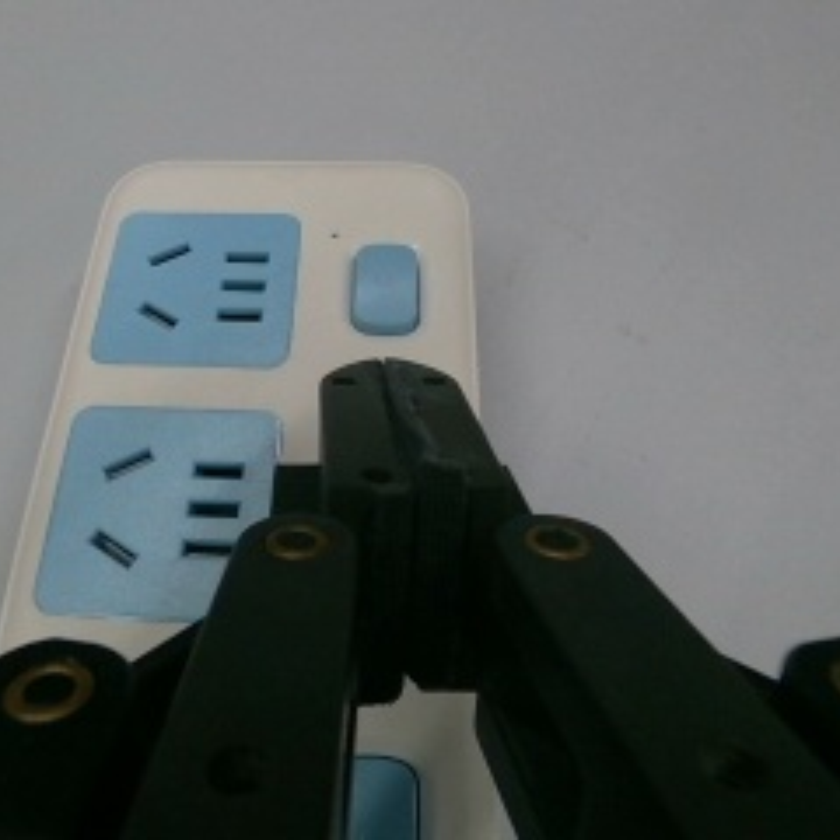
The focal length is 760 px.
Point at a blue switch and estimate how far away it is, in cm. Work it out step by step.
Pixel: (386, 271)
Endpoints: (351, 290), (418, 290)
Size in the image = 418 - 351 = 67 px
Actual size: about 1.2 cm
Depth = focal length * actual size / size in the image = 760 * 1.2 / 67 = 13.6 cm
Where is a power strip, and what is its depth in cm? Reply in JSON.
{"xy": [281, 271], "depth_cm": 13.8}
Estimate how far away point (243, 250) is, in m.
0.140
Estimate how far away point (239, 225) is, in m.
0.143
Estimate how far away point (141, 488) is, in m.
0.119
